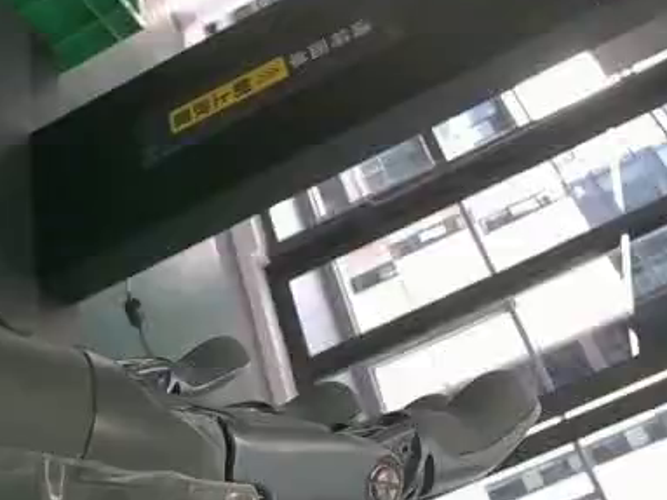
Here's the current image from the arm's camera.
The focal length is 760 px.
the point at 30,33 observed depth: 67 centimetres
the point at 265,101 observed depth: 51 centimetres
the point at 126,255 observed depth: 51 centimetres
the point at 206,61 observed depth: 55 centimetres
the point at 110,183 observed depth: 53 centimetres
